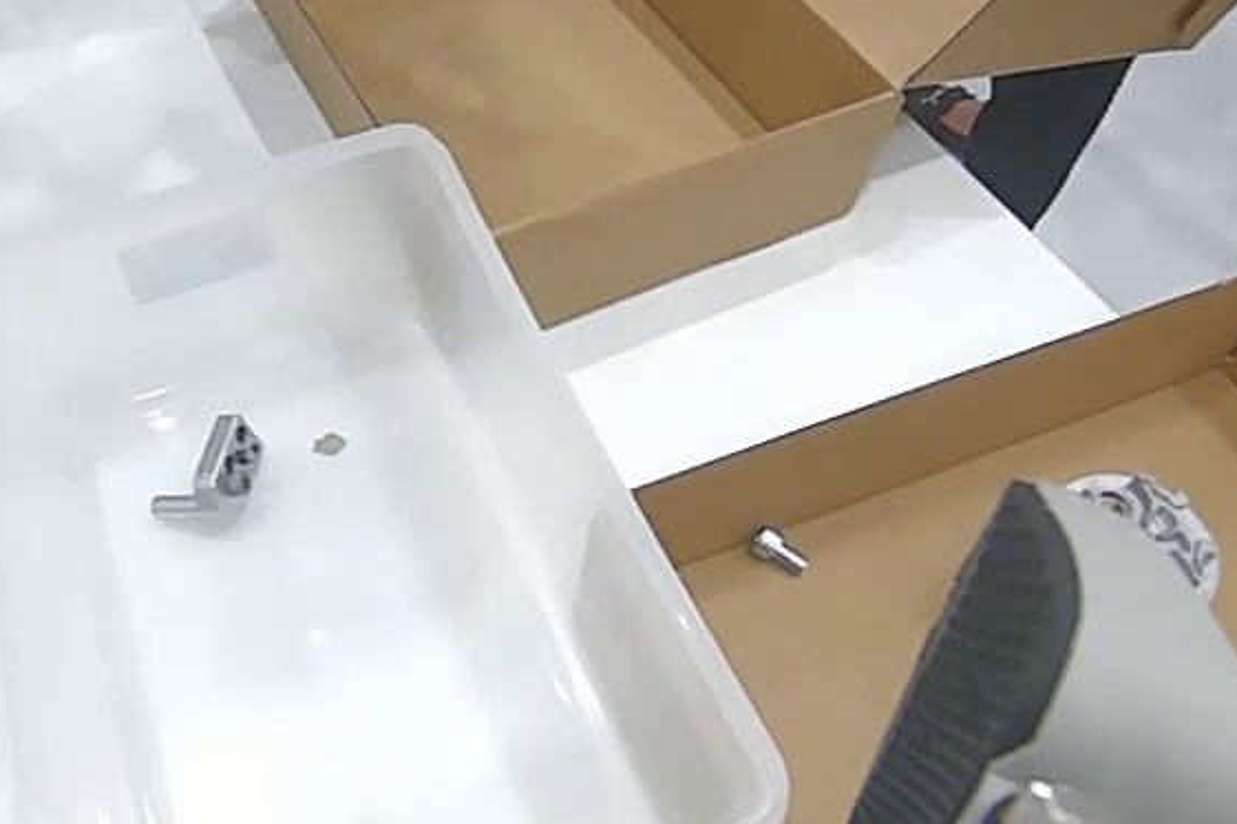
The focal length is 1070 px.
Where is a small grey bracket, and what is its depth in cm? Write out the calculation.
Location: (228, 465)
Endpoints: (184, 518), (253, 432)
Apparent size = √((253 - 184)² + (518 - 432)²) = 110 px
True size ≈ 4.4 cm
Depth = focal length · true size / apparent size = 1070 · 4.4 / 110 = 42.8 cm
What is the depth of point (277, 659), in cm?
40.1
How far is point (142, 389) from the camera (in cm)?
46.4
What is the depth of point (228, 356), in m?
0.47
